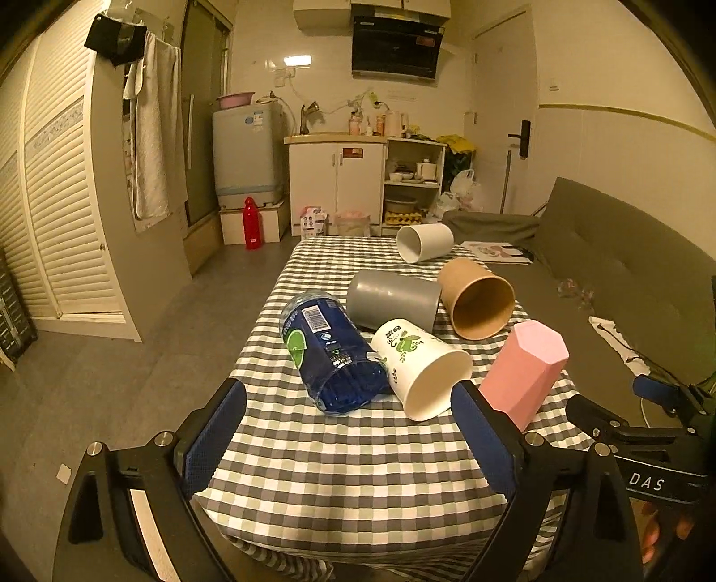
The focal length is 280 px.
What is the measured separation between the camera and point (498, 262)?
3.377 ft

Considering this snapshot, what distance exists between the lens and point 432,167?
1.980 m

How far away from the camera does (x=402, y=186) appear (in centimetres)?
207.7

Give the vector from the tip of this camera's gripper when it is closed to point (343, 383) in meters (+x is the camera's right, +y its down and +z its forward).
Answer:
(-0.003, 0.025, 0.077)

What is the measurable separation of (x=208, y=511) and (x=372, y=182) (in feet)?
6.870

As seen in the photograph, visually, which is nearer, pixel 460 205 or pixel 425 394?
pixel 425 394

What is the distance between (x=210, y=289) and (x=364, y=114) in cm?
186.6

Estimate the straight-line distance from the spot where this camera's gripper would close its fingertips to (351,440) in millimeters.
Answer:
107

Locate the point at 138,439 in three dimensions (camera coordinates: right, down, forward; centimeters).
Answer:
(-68.6, 43.6, 62.7)

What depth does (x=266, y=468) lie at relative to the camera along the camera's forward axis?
0.590ft

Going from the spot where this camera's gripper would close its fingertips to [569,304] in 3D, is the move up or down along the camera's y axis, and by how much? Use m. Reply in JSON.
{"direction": "up", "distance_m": 0.044}

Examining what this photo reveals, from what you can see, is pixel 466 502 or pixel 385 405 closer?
pixel 466 502

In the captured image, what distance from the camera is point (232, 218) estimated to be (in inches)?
74.69

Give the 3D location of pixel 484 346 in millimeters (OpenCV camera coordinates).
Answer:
(169, 49, 307)

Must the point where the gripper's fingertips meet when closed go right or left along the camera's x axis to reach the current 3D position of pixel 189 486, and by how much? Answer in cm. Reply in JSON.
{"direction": "left", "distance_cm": 4.4}

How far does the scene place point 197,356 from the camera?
97.8 centimetres

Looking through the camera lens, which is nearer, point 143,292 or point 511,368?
point 511,368

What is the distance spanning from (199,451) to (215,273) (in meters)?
1.733

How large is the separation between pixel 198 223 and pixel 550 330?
1.975m

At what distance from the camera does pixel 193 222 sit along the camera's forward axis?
5.193ft

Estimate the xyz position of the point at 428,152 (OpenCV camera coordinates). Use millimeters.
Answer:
(677, -1289, 1985)

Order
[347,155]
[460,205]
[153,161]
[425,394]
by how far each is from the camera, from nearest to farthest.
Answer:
[425,394] < [153,161] < [347,155] < [460,205]

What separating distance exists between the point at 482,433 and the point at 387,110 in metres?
2.545

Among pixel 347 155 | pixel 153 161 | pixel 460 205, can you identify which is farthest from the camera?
pixel 460 205

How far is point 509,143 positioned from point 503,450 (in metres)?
2.069

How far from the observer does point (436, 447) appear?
197 millimetres

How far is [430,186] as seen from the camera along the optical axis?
6.576 ft
